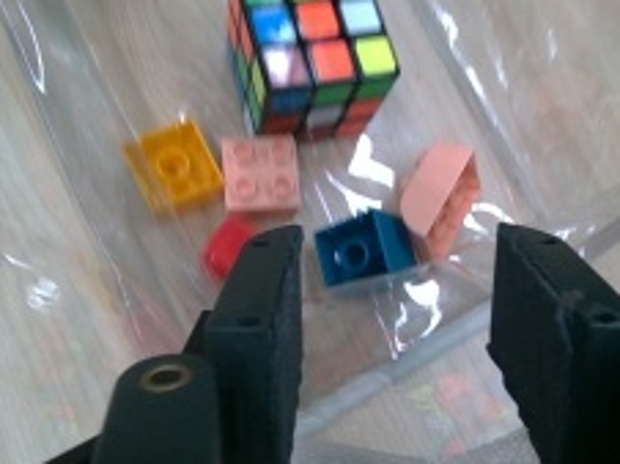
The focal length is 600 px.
[request] Would a ruler show the blue block as wider than 1.4 cm?
1. No
2. Yes
[reply] 2
[request] The blue block, length end to end?
1. 1.9 cm
2. 4.0 cm
[reply] 2
[request] Let me check the distance from the puzzle cube at column 311, row 37 to the blue block at column 360, row 248.
1. 8.8 cm
2. 5.2 cm
3. 3.0 cm
[reply] 1
